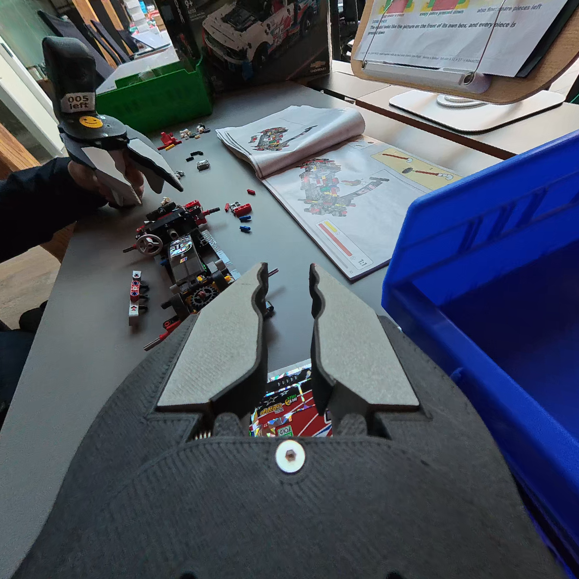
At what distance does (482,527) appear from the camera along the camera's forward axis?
0.135 feet

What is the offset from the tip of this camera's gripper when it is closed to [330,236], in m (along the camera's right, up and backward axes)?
(0.046, 0.044, -0.115)

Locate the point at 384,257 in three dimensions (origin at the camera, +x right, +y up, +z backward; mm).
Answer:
(91, 30, -234)

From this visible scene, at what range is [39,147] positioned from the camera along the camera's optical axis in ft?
12.052

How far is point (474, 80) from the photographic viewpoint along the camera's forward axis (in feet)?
0.918

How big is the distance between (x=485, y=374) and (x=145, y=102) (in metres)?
0.861

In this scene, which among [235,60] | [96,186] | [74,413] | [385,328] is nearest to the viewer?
[385,328]

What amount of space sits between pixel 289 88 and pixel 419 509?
2.889 feet

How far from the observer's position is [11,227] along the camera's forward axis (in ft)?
1.266

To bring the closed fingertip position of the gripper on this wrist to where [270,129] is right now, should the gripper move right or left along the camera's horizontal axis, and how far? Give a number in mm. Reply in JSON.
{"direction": "left", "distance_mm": 38}

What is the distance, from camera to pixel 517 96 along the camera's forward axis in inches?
10.37

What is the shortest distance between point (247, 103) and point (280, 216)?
55.8cm

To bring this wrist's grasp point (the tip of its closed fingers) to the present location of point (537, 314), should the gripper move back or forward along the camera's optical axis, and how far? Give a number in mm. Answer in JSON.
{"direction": "forward", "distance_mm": 21}

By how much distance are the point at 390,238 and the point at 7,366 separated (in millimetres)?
463

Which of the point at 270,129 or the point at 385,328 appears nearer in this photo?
the point at 385,328

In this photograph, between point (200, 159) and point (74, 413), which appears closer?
point (74, 413)

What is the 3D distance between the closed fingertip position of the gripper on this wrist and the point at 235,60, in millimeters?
899

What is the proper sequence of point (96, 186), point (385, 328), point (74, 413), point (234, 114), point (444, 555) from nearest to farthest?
point (444, 555)
point (385, 328)
point (74, 413)
point (96, 186)
point (234, 114)

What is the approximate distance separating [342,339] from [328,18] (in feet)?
2.971

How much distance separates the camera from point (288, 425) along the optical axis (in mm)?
163

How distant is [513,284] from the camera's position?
0.191 meters

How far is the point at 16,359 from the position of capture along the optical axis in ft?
0.994

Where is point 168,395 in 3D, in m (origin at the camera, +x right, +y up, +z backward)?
(-0.032, -0.028, -0.065)

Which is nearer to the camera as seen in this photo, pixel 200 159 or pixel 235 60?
pixel 200 159

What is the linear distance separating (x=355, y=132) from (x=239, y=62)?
0.601 metres

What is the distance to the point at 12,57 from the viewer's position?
3.457 metres

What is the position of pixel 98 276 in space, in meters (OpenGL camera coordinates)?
(-0.244, 0.017, -0.311)
